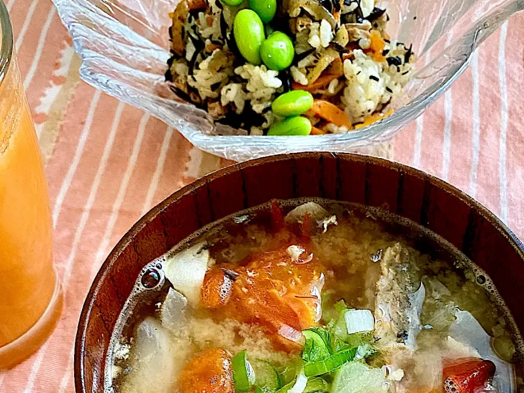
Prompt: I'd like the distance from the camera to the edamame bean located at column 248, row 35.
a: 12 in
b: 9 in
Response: a

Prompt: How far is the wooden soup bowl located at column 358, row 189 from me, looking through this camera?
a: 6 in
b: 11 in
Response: b

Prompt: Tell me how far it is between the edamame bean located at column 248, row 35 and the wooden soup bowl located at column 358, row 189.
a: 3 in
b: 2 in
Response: a

